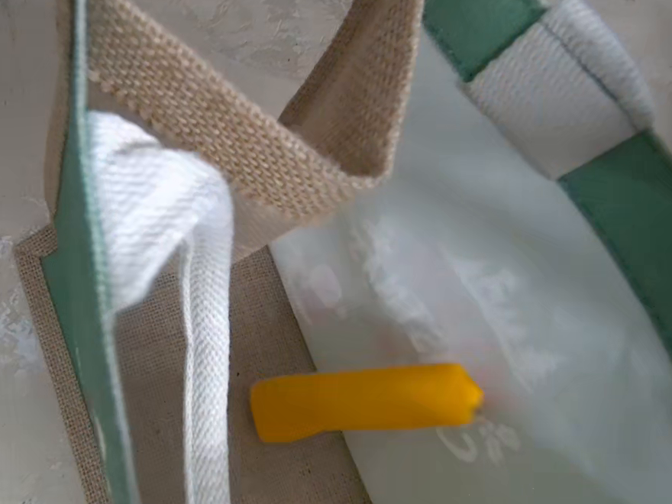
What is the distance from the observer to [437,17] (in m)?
0.17

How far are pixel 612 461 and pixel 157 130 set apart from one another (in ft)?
0.62

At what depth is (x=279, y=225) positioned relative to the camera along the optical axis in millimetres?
131

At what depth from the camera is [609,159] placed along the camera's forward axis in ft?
0.58

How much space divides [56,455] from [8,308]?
8.5 centimetres

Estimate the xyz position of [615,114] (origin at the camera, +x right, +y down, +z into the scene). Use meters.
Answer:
(0.073, -0.036, 0.170)

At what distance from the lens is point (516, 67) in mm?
172

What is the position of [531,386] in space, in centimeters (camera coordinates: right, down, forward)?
(7.1, 4.9, 22.8)

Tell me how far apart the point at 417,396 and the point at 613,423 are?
73mm

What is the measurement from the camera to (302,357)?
348 mm

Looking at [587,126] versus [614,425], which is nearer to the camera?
[587,126]

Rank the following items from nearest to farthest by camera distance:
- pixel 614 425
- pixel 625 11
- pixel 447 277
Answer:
pixel 614 425 < pixel 447 277 < pixel 625 11

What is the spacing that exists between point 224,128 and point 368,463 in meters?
0.27

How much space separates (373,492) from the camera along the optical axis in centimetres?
32.7

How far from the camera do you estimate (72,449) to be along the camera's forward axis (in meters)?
0.26

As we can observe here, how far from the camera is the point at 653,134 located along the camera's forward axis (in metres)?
0.17

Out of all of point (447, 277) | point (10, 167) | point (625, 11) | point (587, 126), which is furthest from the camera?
point (625, 11)

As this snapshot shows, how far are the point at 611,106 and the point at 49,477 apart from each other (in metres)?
0.29

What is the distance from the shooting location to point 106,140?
3.44 inches

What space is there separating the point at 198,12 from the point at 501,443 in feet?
1.06

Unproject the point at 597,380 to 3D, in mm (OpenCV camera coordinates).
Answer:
(84, 41, 207)

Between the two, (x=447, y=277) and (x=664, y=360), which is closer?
(x=664, y=360)

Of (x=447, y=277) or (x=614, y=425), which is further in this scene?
(x=447, y=277)
